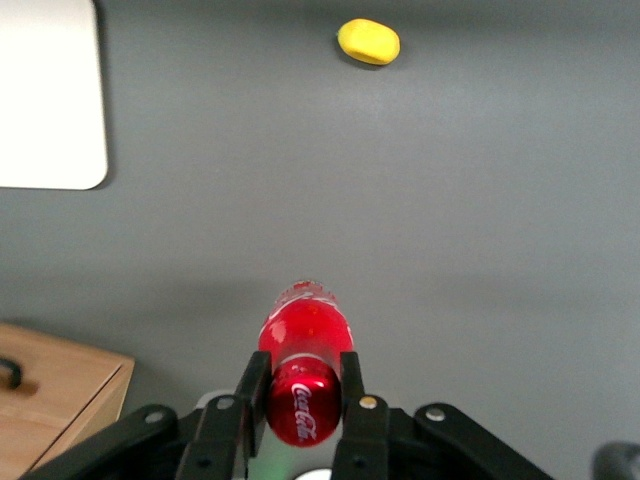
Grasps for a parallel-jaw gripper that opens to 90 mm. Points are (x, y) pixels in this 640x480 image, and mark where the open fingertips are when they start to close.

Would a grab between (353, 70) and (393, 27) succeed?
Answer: Yes

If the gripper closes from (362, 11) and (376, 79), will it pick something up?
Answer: Yes

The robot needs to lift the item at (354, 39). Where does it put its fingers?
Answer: [[361, 11], [375, 79]]

